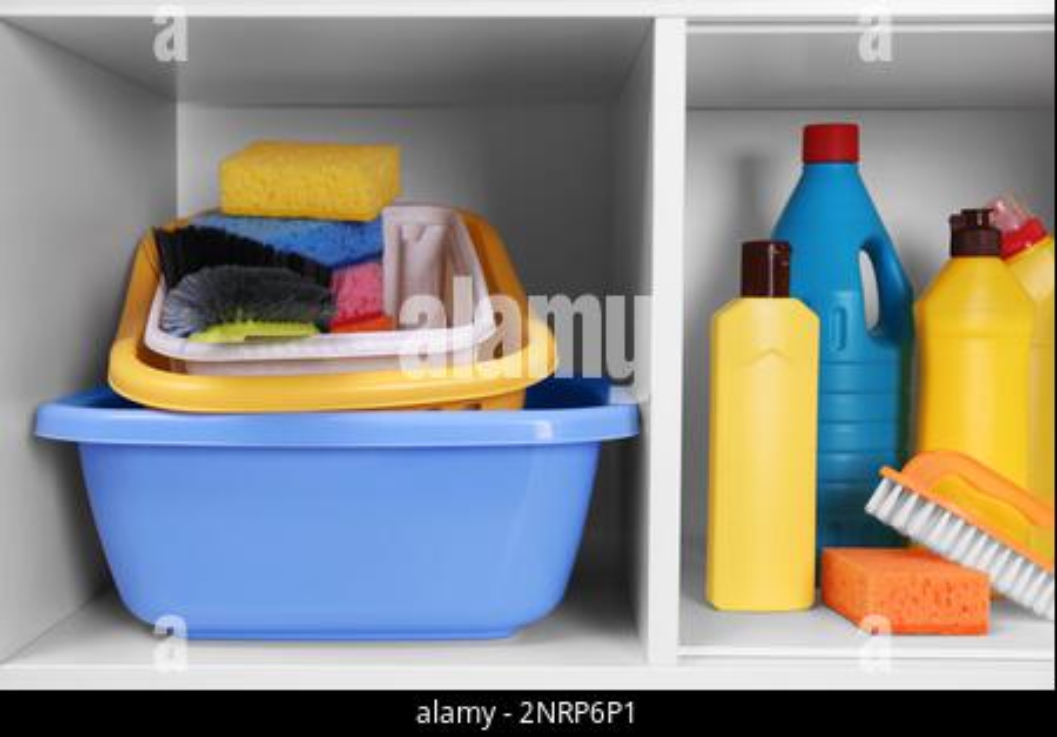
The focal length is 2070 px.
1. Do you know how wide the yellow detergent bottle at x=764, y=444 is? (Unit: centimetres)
Roughly 6.3 centimetres.
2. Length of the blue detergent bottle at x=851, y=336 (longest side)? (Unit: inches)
Roughly 10.9 inches.
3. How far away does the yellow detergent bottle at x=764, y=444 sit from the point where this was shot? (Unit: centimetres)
Roughly 125.8 centimetres.
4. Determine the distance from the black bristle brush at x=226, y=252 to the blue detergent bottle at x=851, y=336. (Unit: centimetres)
Roughly 41.2 centimetres.
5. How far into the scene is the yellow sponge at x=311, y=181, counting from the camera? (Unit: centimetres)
Roughly 126.1 centimetres.
